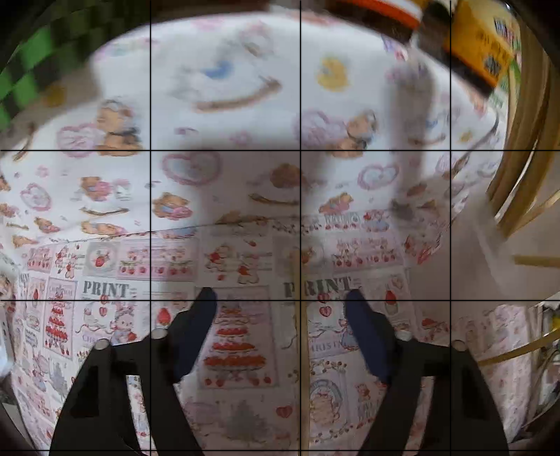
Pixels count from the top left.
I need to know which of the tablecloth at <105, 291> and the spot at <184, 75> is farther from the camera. It's the tablecloth at <105, 291>.
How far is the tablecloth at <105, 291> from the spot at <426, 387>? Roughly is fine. About 0.28 metres apart.
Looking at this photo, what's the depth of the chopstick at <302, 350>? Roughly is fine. I'd estimate 0.13 metres.
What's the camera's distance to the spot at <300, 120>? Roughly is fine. Estimated at 0.10 metres.
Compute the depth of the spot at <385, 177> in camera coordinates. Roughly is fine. 0.15 metres from the camera.
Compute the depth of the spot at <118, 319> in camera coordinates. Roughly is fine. 0.12 metres or so.
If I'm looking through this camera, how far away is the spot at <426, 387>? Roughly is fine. Somewhere near 0.11 metres.
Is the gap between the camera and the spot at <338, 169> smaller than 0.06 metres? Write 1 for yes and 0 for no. 0
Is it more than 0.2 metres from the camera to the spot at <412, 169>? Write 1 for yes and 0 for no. 0
